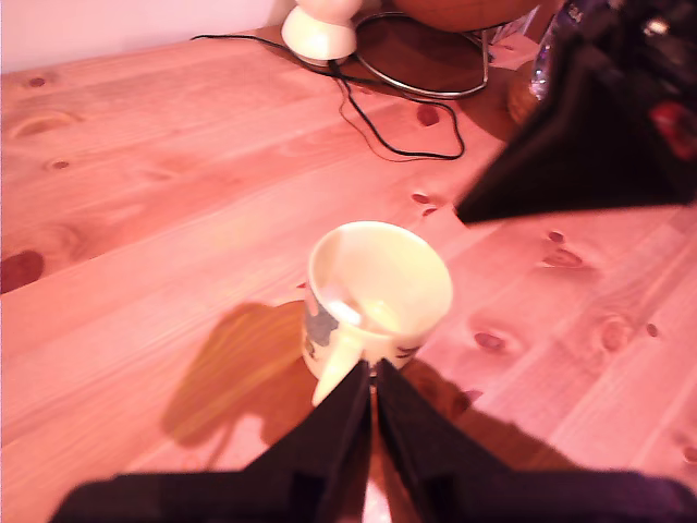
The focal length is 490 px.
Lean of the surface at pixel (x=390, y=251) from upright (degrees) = 7 degrees
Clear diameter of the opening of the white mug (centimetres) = 7.7 centimeters
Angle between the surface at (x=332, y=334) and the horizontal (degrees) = 89 degrees
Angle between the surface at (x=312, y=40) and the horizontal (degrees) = 65 degrees
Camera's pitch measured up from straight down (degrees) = 41 degrees
